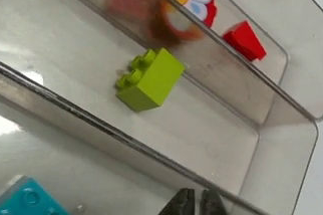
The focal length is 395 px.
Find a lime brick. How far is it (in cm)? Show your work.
Position in the image: (150, 79)
Edge pixels: (128, 106), (170, 53)
Apparent size = √((170 − 128)² + (106 − 53)²) = 68 px
Real size ≈ 4.3 cm
Distance from the camera = focal length × real size / apparent size = 395 × 4.3 / 68 = 25.0 cm
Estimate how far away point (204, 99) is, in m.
0.298
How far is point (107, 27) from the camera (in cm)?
25.4
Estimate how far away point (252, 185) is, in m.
0.312
